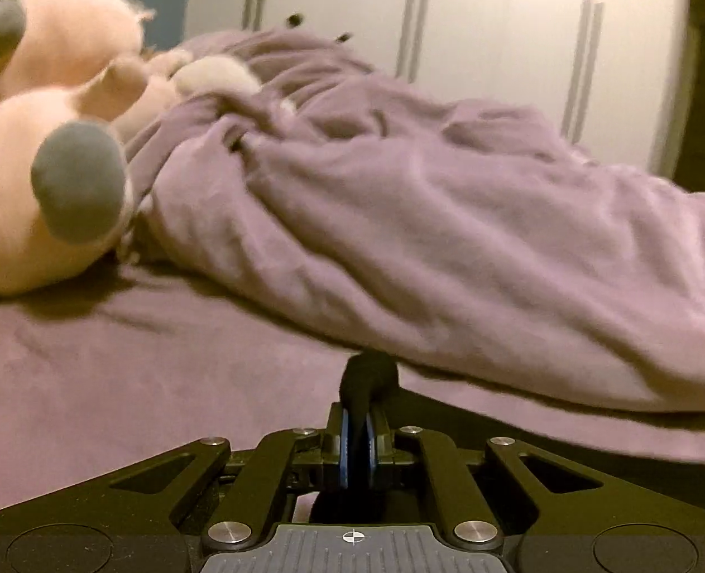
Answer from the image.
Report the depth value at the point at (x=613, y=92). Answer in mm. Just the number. 1514
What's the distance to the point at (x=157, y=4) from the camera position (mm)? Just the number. 1573
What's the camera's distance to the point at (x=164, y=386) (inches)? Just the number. 11.2
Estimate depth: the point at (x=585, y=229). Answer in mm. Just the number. 362
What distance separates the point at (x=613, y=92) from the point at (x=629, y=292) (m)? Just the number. 1.777
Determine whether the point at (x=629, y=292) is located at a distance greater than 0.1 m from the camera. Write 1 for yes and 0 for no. 1
